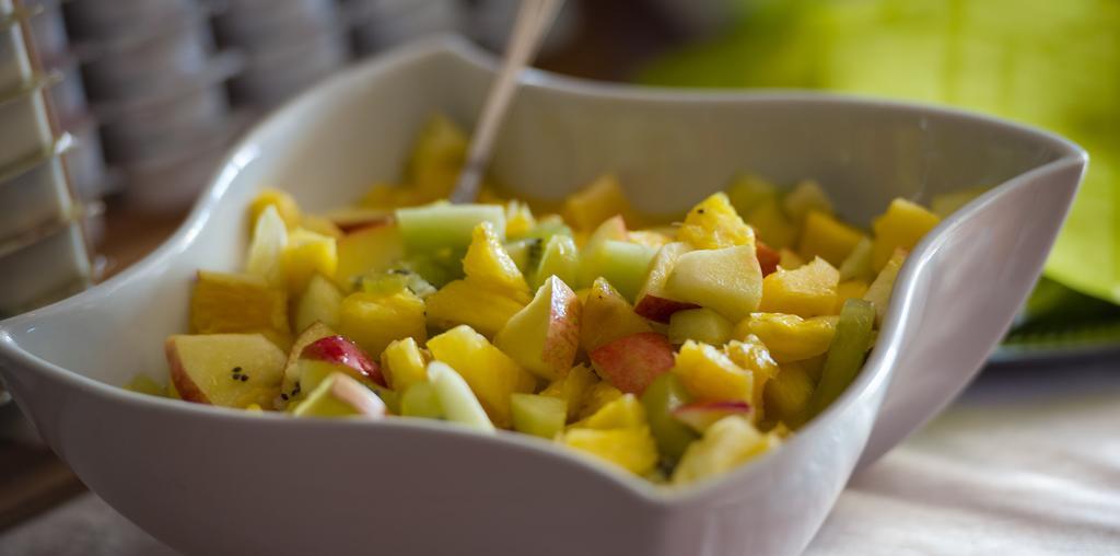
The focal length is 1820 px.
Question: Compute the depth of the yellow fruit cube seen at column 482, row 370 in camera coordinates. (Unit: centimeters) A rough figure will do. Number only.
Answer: 48

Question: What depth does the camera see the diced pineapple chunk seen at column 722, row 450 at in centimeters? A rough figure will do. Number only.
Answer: 42

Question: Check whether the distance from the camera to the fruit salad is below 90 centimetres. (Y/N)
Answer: Y

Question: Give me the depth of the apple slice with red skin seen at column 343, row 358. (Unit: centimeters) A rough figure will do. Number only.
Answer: 48

